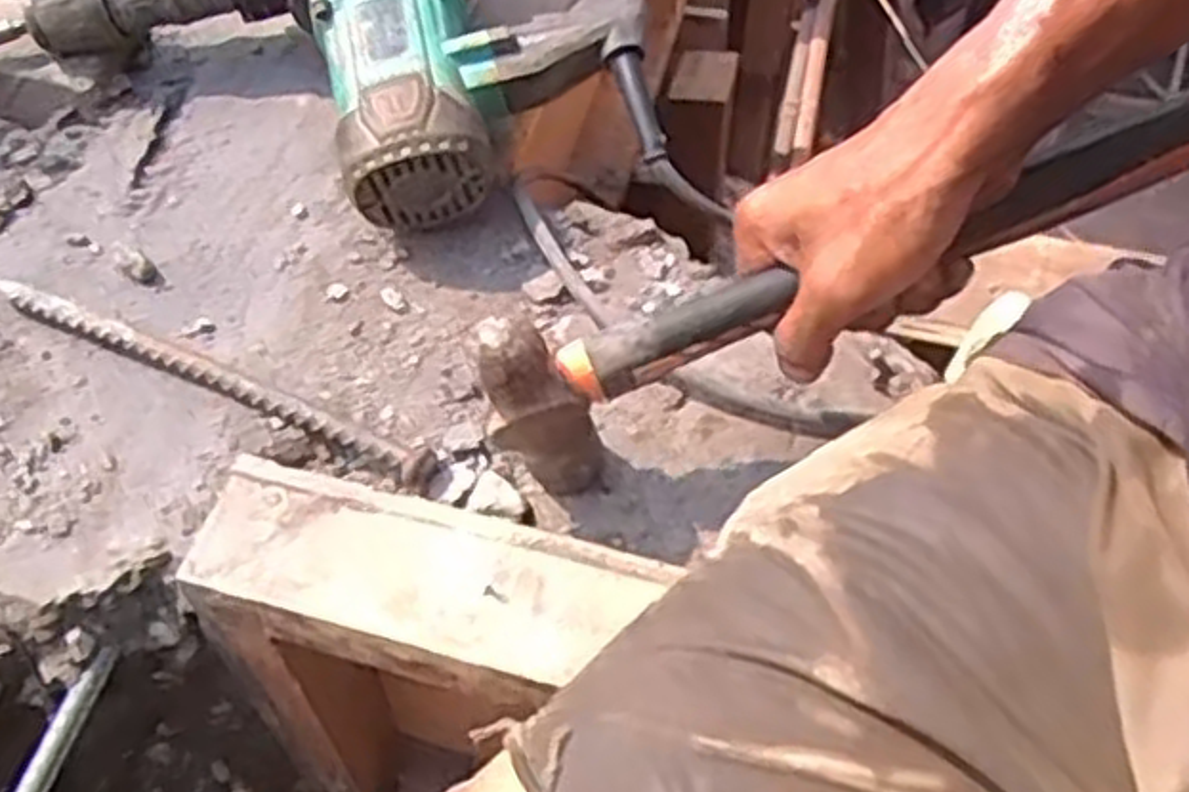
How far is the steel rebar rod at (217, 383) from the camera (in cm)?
60.5
